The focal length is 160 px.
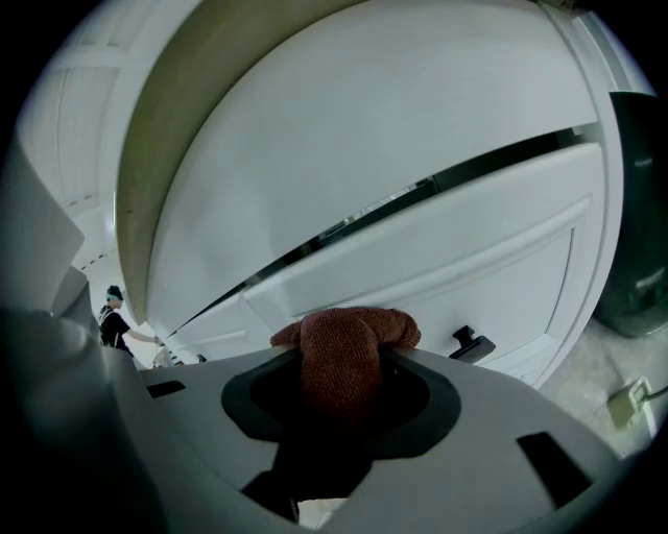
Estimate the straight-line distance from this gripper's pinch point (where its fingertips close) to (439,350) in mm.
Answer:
97

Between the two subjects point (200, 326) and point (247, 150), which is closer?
point (247, 150)

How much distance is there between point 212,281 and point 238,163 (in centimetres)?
10.1

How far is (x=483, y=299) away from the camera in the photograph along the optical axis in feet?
0.269

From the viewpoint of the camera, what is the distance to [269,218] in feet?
0.264

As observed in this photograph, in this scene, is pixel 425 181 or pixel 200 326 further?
pixel 200 326

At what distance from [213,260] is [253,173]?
0.253 feet

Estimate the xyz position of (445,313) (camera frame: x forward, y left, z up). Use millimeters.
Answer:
(92, -72, -33)

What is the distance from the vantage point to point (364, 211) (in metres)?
0.071

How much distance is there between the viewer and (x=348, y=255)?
8.1 centimetres

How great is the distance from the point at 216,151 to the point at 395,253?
0.378 ft

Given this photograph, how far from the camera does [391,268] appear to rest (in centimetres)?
8.1

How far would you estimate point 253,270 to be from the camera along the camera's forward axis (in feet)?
0.332

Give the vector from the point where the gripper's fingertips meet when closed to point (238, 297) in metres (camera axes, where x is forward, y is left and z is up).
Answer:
(0.009, 0.075, 0.026)

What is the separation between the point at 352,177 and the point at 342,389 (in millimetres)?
97

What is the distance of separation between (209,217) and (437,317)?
170 mm

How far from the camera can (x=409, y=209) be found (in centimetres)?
6.8

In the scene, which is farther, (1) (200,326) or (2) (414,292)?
(1) (200,326)

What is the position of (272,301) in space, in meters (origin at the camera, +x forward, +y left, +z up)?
(0.108, 0.047, -0.027)

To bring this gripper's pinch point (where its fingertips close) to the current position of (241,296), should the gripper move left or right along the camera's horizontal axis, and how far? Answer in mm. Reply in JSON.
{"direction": "left", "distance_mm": 71}

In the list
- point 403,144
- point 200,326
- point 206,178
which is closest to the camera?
point 403,144

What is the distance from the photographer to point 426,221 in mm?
66

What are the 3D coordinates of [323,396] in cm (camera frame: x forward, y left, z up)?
(6.2, 0.7, -6.3)

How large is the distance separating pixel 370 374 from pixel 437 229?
0.078 metres

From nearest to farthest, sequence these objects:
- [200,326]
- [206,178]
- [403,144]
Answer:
[403,144]
[206,178]
[200,326]

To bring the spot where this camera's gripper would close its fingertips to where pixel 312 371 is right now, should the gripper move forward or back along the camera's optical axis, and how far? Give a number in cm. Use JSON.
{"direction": "back", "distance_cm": 3.7}

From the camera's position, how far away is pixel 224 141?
6.2 centimetres
